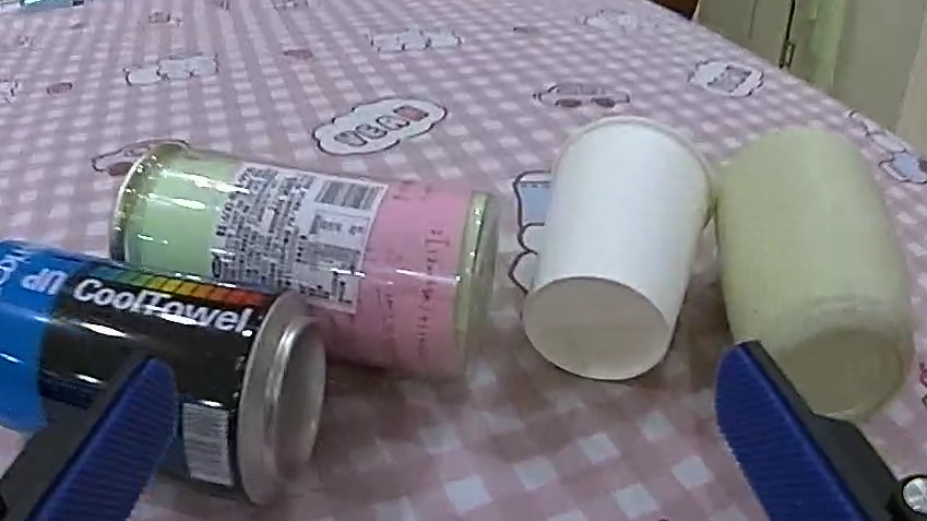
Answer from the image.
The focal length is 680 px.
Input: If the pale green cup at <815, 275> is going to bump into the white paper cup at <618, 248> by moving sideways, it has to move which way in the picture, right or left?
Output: left
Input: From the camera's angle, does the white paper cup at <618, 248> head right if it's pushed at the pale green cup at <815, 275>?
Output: yes
